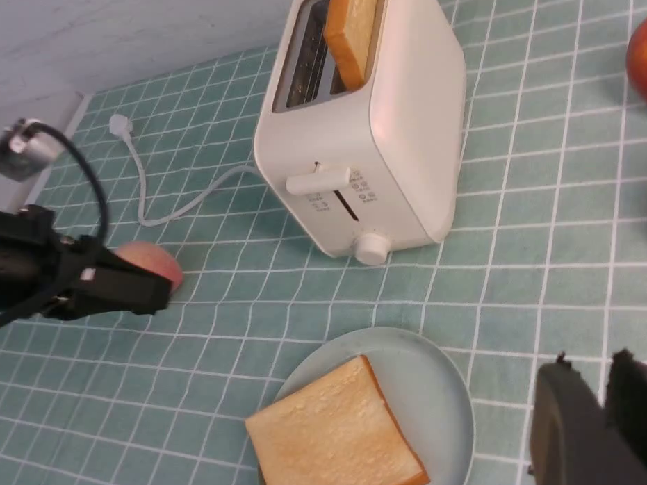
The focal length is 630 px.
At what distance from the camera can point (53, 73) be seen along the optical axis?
1201mm

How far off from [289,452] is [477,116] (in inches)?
14.97

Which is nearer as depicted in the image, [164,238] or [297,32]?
[297,32]

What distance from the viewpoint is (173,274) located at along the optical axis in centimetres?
70.9

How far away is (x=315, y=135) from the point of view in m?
0.479

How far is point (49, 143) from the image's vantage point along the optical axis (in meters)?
0.458

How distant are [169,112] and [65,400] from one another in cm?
46.3

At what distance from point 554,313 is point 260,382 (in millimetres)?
275

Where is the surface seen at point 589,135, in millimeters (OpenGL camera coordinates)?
(238, 95, -561)

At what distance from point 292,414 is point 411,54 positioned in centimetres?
30.3

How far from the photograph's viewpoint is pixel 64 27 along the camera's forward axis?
1070 millimetres

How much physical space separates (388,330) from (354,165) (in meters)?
0.152

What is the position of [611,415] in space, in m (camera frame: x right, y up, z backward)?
(0.047, -0.028, -0.101)

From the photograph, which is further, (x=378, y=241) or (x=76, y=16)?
(x=76, y=16)

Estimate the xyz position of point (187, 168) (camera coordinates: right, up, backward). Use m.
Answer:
(-0.185, 0.101, -0.869)

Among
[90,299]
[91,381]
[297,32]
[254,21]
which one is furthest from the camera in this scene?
[254,21]

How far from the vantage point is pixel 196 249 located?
758mm

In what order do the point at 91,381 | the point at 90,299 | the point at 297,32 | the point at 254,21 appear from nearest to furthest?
the point at 90,299 → the point at 297,32 → the point at 91,381 → the point at 254,21

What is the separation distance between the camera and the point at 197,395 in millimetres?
630

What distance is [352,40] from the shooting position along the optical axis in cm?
46.2

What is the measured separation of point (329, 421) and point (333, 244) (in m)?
0.165

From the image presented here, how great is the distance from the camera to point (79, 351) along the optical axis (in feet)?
2.515

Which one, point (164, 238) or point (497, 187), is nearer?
point (497, 187)
